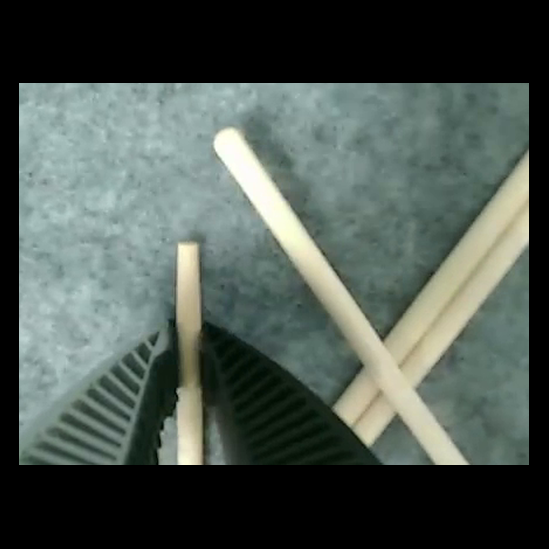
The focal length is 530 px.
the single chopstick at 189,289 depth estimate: 4 inches
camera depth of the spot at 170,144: 4 inches
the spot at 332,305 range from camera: 4 inches
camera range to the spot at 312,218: 4 inches
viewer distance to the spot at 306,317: 5 inches
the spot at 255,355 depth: 4 inches
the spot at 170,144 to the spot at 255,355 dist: 2 inches
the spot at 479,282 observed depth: 5 inches
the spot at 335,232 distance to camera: 4 inches
